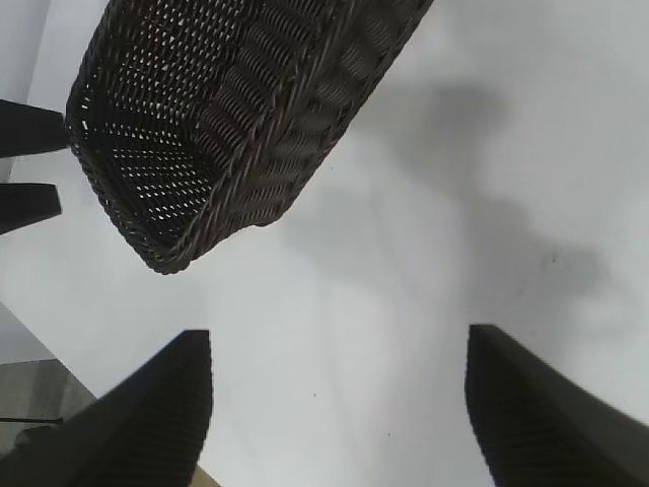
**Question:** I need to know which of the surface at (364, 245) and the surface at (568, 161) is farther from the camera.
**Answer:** surface at (364, 245)

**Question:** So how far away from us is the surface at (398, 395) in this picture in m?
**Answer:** 0.306

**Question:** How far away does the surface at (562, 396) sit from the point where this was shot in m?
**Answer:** 0.086

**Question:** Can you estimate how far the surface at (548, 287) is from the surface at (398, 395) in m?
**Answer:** 0.105

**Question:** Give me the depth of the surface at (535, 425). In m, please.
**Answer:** 0.086

